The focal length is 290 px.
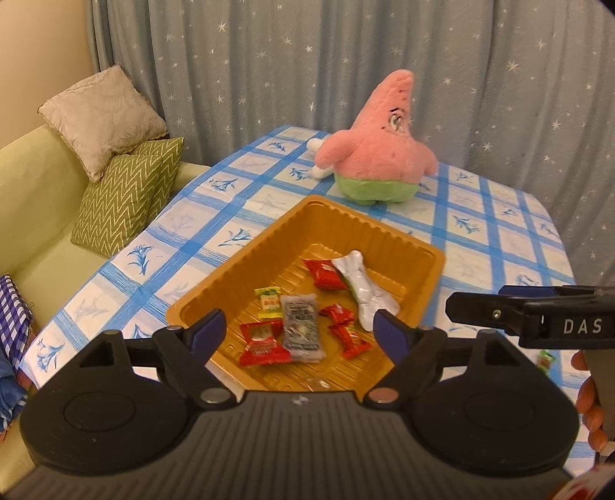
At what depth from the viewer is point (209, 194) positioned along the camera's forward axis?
52.4cm

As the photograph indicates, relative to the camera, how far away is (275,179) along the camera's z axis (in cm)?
56.8

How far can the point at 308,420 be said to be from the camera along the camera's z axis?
53mm

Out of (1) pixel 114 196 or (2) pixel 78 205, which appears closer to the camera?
(1) pixel 114 196

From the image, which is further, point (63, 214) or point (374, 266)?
point (63, 214)

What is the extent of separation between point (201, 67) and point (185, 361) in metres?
1.078

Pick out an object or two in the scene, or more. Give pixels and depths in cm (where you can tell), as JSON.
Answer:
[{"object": "small green snack", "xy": [546, 362]}, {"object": "starred curtain", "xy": [307, 57], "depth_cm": 68.0}, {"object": "orange plastic tray", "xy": [246, 262], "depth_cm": 32.8}, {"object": "grey packet", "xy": [302, 327], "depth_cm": 30.3}, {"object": "green sofa", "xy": [42, 215]}, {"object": "yellow-green candy", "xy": [270, 303], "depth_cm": 33.6}]

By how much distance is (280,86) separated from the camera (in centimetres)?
78.3

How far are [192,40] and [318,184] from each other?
31.16 inches

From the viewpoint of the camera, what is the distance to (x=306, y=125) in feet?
2.671

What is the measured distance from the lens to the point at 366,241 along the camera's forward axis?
1.273 feet

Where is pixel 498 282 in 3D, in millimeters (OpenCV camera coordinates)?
(317, 62, 375)

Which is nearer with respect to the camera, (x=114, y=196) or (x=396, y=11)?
(x=396, y=11)

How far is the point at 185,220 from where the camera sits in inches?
18.32

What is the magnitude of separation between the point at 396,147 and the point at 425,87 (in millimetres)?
358

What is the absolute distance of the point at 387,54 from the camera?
643 mm

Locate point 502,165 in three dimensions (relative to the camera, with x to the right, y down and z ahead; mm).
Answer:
(583, -224, 654)

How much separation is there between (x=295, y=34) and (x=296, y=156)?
38.3 cm
